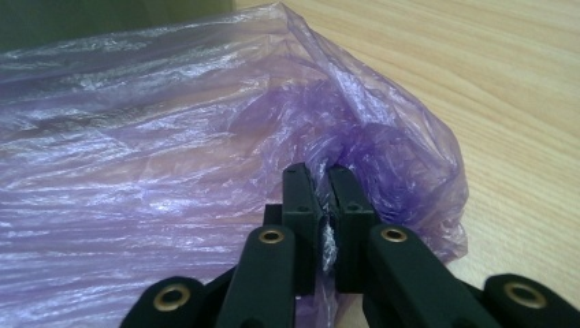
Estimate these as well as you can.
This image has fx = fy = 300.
please estimate depth for the surface at (353,187)
Use inches.
3.4
I'd like the distance from the camera to the surface at (532,222). Use inches.
4.3
Quick one: the surface at (422,40) nearer the lens than the surface at (363,289)? (yes/no)
no
Along the camera's depth axis, how much farther is the surface at (320,29) than the surface at (482,146)? Use inches.
1.8
